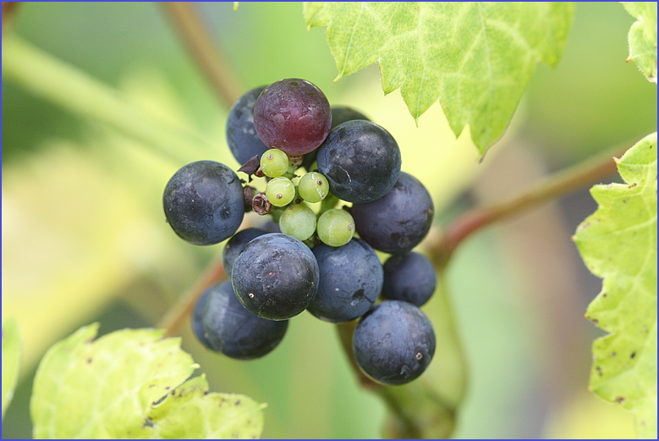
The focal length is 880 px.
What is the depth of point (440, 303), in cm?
19.5
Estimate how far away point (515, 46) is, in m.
0.168
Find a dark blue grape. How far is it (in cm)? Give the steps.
Position in the image: (275, 276)
Opposite edges: (242, 250), (309, 303)
Size in the image = sqrt((309 - 242)^2 + (303 - 250)^2) = 85 px
Real size ≈ 1.3 cm
Distance from the camera = focal length * real size / size in the image = 880 * 1.3 / 85 = 13.5 cm
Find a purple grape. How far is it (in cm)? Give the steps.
Position in the image: (359, 161)
Opposite edges: (337, 125), (381, 195)
Size in the image = sqrt((381 - 337)^2 + (195 - 125)^2) = 83 px
Real size ≈ 1.4 cm
Distance from the camera = focal length * real size / size in the image = 880 * 1.4 / 83 = 14.8 cm
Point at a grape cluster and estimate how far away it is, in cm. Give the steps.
Position in the image: (310, 233)
Opposite edges: (231, 108), (409, 380)
Size in the image = sqrt((409 - 231)^2 + (380 - 108)^2) = 325 px
Real size ≈ 5.5 cm
Distance from the camera = focal length * real size / size in the image = 880 * 5.5 / 325 = 14.9 cm
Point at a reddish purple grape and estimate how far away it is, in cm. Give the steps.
Position in the image: (293, 116)
Opposite edges: (256, 100), (328, 133)
Size in the image = sqrt((328 - 256)^2 + (133 - 100)^2) = 79 px
Real size ≈ 1.3 cm
Distance from the camera = focal length * real size / size in the image = 880 * 1.3 / 79 = 14.5 cm
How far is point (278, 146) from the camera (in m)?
0.145
